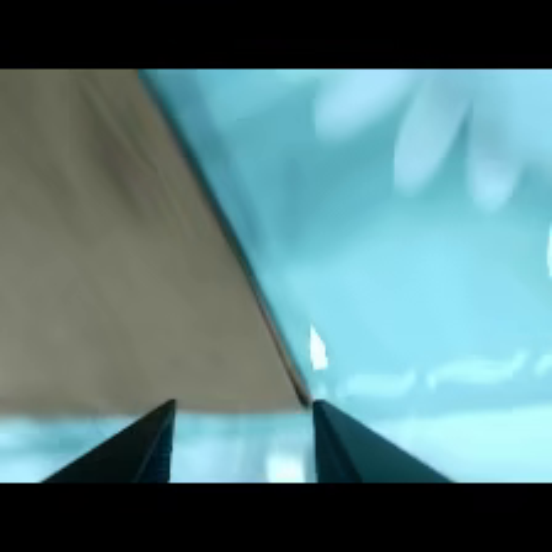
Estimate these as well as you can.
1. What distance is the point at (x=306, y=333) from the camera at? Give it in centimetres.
22.5 cm
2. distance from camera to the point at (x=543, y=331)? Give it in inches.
7.3 in
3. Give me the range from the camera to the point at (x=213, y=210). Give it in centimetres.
20.6 cm
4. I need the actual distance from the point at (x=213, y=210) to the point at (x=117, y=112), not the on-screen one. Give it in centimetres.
4.7 cm
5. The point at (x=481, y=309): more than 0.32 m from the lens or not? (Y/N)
N
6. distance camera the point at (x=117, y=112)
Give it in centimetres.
19.7 cm
